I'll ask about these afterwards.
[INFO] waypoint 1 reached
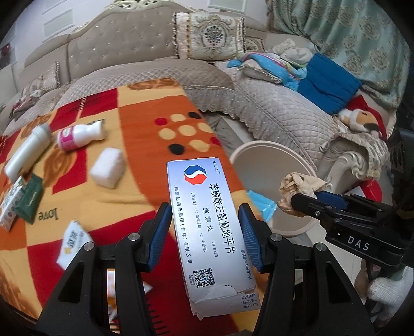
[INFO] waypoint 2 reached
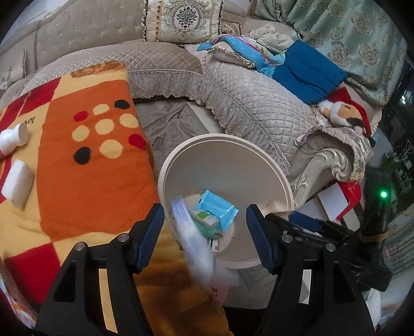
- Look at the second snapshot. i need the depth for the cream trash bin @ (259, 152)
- Roughly 13.6 inches.
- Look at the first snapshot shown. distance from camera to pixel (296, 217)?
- Roughly 16.1 inches.
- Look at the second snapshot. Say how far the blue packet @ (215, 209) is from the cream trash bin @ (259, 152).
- Roughly 8.1 inches.
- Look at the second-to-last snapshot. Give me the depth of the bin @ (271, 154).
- Roughly 17.2 inches.
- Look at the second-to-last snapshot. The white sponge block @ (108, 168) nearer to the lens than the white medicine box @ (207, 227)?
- No.
